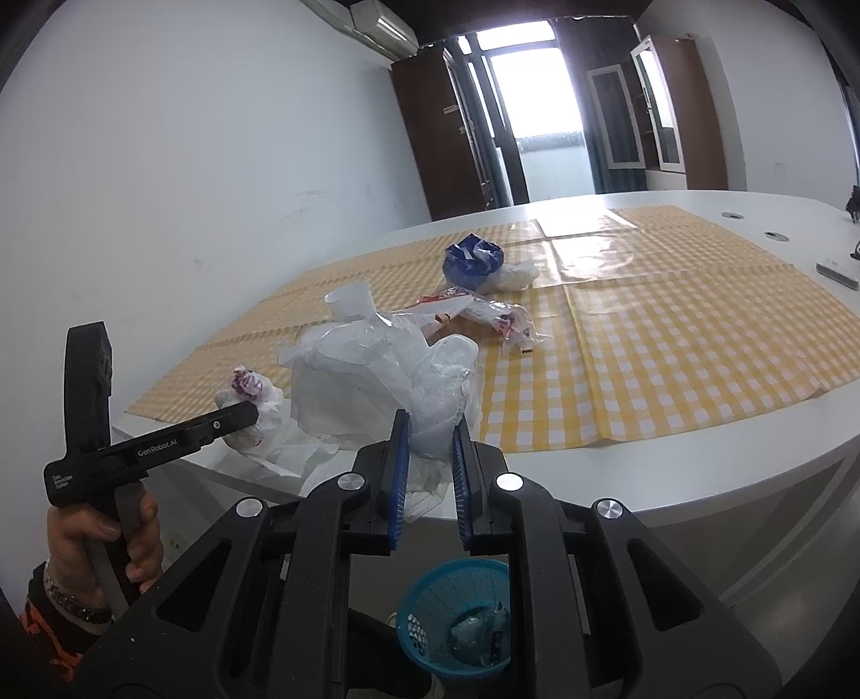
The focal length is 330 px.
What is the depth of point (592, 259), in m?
0.448
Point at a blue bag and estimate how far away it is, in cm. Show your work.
Position in the image: (470, 261)
Edges: (449, 282), (489, 242)
Apparent size = √((489 - 449)² + (282 - 242)²) = 57 px
Real size ≈ 7.8 cm
Depth = focal length · real size / apparent size = 330 · 7.8 / 57 = 45.2 cm
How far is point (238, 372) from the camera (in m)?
0.223
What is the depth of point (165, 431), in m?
0.138
